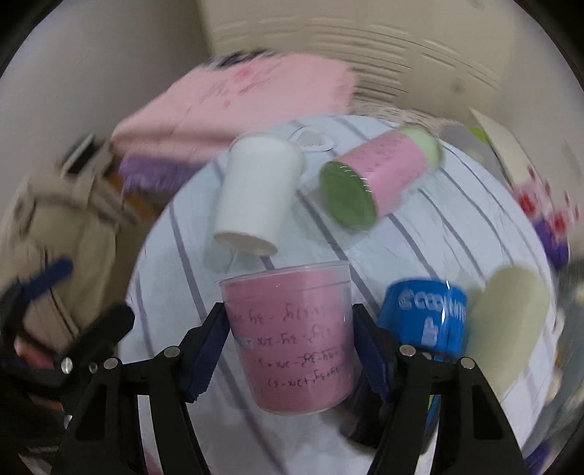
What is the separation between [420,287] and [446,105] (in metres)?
1.934

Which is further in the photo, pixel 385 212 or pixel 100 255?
pixel 100 255

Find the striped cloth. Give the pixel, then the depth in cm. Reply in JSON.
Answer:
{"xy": [176, 291], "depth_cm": 18.4}

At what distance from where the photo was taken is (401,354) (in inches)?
2.71

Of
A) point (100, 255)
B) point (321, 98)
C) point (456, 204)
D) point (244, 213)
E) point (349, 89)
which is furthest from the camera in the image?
point (349, 89)

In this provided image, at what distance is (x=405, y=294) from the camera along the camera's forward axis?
123 mm

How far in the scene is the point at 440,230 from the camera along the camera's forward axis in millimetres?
200

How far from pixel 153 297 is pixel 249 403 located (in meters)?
0.127

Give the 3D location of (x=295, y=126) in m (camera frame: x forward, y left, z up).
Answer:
(0.285, -0.011, 0.176)

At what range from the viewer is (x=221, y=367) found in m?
0.153

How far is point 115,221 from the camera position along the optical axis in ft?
1.854

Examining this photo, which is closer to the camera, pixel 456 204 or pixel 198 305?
pixel 198 305

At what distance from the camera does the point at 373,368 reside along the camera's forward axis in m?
0.073

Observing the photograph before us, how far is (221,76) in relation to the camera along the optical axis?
0.797 metres

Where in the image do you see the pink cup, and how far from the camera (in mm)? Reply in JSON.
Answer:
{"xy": [292, 340], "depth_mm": 86}

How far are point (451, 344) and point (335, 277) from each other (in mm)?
87

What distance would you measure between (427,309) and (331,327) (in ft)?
0.215

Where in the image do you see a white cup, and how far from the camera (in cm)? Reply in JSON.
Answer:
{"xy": [255, 197], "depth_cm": 16.1}

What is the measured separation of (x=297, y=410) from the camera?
0.081m

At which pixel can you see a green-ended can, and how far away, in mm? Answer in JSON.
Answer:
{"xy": [376, 179], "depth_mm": 158}

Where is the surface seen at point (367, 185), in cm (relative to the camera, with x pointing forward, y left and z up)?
(15.5, -5.9, 4.8)
